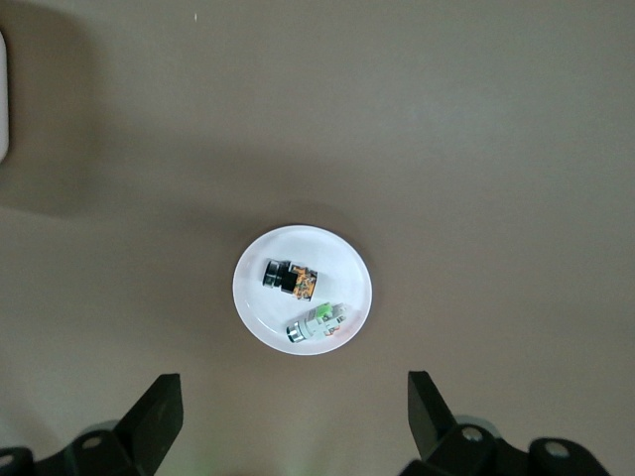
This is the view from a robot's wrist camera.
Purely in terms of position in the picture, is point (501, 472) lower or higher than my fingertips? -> Lower.
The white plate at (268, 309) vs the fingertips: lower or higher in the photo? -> Higher.
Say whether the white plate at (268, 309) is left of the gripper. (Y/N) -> Y.
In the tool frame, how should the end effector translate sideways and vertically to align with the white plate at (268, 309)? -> 5.7 centimetres to the left / 7.9 centimetres down.
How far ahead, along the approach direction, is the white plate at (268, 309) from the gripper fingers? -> 35.8 centimetres.
